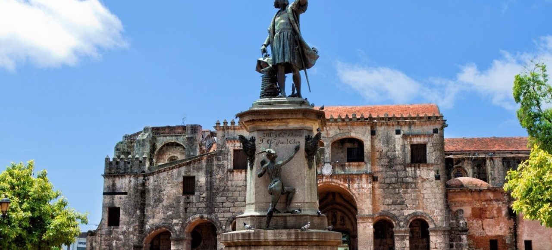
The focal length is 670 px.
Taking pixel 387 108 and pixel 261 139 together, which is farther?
pixel 387 108

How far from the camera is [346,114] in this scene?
37781mm

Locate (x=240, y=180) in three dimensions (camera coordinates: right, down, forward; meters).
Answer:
(-1.98, 3.13, 37.91)

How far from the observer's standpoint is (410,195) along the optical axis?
36281mm

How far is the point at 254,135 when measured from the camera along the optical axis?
12.1 m

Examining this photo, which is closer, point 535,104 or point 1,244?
point 1,244

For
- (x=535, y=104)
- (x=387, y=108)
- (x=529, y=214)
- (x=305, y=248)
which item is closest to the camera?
(x=305, y=248)

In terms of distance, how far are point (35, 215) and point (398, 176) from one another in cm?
1871

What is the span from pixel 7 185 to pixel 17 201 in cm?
90

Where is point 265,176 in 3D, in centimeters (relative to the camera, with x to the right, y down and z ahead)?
(-19, 91, 1173)

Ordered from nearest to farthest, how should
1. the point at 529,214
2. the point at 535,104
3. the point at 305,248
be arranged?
the point at 305,248 < the point at 529,214 < the point at 535,104

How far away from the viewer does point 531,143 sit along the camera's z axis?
3334 centimetres

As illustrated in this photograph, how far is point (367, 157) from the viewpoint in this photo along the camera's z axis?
36781 mm

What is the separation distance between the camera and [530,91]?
33656 mm

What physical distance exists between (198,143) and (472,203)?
19092 mm

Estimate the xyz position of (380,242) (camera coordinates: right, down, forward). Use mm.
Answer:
(6022, 6792, 38656)

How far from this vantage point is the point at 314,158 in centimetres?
1201

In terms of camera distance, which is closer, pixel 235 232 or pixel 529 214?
pixel 235 232

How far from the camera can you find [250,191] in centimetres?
1187

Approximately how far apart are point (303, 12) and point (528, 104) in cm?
2376

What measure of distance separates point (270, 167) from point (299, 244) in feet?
4.61

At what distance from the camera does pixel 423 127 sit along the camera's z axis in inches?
1459

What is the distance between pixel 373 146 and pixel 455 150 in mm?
10777
